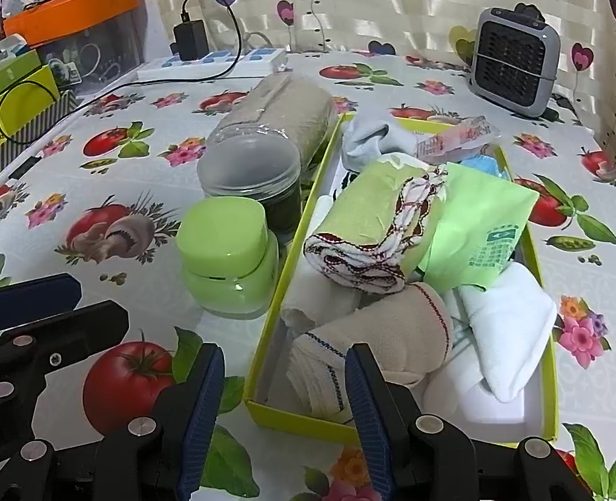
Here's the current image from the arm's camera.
Verify: the surface at <214, 290> has smaller depth from the camera than the surface at <110, 225>.
Answer: yes
So how much further back is the surface at <513, 53> than the surface at <561, 421>, then, in centimetres? Tell me briefly.
Answer: 21.2 centimetres, approximately.
depth of the surface at <235, 96>
Give it in centimetres. Tell me briefly.
Answer: Somewhere near 46.9 centimetres.
What distance is the surface at <262, 301> from the camera at, in centimetres? Answer in a sentence.
Answer: It's roughly 21.4 centimetres from the lens.
Compute the norm of the vector from the surface at <214, 290> to the surface at <262, 301>. Give it in centimetres. Tell me briefly.
Answer: Around 3.0 centimetres.
how far away is the surface at <197, 94> from the camera in this shot
Give it in centimetres. Tell me briefly.
Answer: Maybe 49.1 centimetres.
Using depth, how far is the surface at <235, 96> from the surface at <561, 421>, in centimetres? Tell me briefly.
Answer: Approximately 49.9 centimetres.
